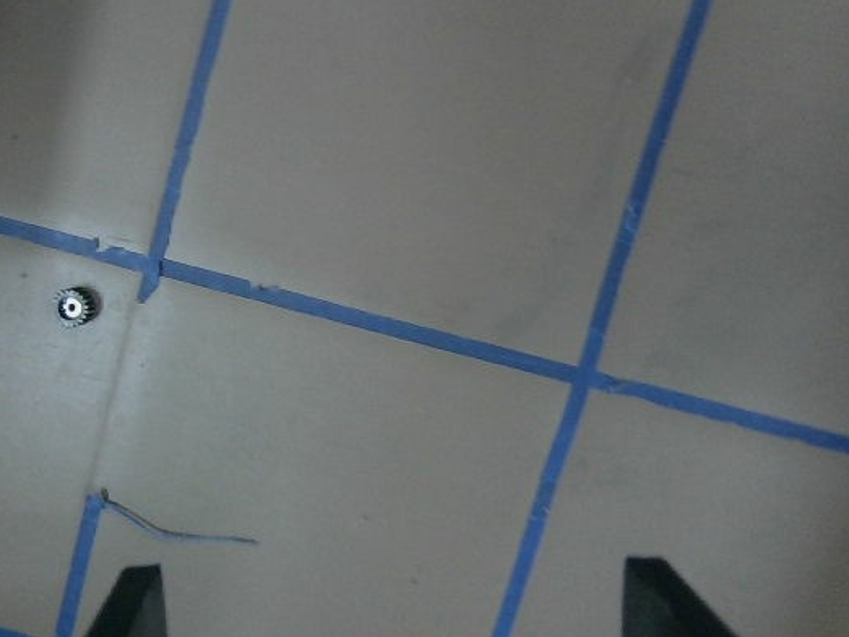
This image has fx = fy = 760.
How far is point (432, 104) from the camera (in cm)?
40.5
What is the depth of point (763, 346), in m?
0.410
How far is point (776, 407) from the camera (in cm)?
41.3
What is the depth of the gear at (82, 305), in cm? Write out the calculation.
Real size: about 2.4 cm
Edges: (57, 310), (98, 302)
Apparent size = sqrt((98 - 57)^2 + (310 - 302)^2) = 42 px
Depth = focal length * real size / apparent size = 760 * 2.4 / 42 = 43.4 cm
